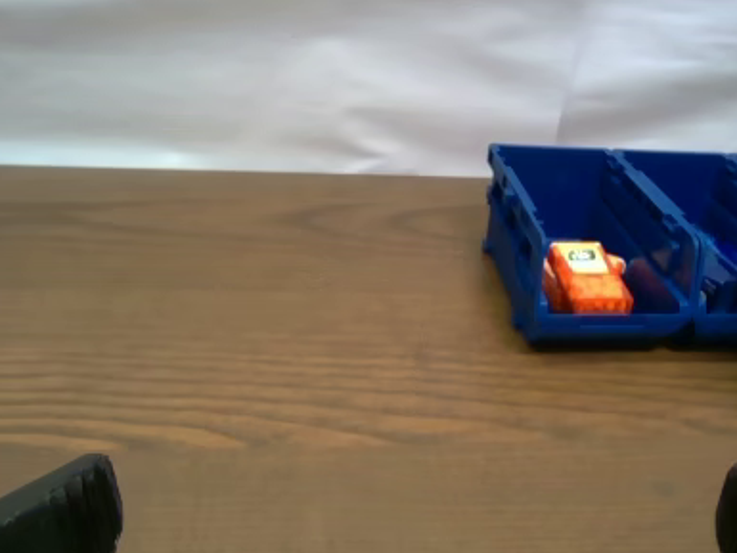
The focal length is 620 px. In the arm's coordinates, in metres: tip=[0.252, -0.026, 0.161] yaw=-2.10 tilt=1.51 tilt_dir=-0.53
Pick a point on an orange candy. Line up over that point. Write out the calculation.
Orange candy: at (586, 278)
Spot straight below the gripper: below the image
Error right in the image ≈ 0.105 m
Error up in the image ≈ 0.277 m
Image right, in the arm's axes = (cos(yaw), sin(yaw)) = (cos(-2.10), sin(-2.10)) = (-0.505, -0.863)
Image up, in the arm's axes = (-sin(yaw), cos(yaw)) = (0.863, -0.505)
Move = error right × image right + error up × image up = 0.105 × (-0.505, -0.863) + 0.277 × (0.863, -0.505) = (0.186, -0.231) m
Goal = tip + move = (0.252, -0.026) + (0.186, -0.231) = (0.438, -0.257) m
Length of the move = √(0.186² + (-0.231)²) = 0.297 m
Lined up before the move (within 0.02 m)? 0.297 ≥ 0.02, so no
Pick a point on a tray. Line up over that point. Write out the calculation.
Tray: at (519, 228)
Spot straight below the gripper: below the image
Error right in the image ≈ 0.063 m
Error up in the image ≈ 0.308 m
Image right, in the arm's axes = (cos(yaw), sin(yaw)) = (cos(-2.10), sin(-2.10)) = (-0.505, -0.863)
Image up, in the arm's axes = (-sin(yaw), cos(yaw)) = (0.863, -0.505)
Move = error right × image right + error up × image up = 0.063 × (-0.505, -0.863) + 0.308 × (0.863, -0.505) = (0.234, -0.210) m
Goal = tip + move = (0.252, -0.026) + (0.234, -0.210) = (0.486, -0.236) m
Length of the move = √(0.234² + (-0.210)²) = 0.314 m
Lined up before the move (within 0.02 m)? 0.314 ≥ 0.02, so no
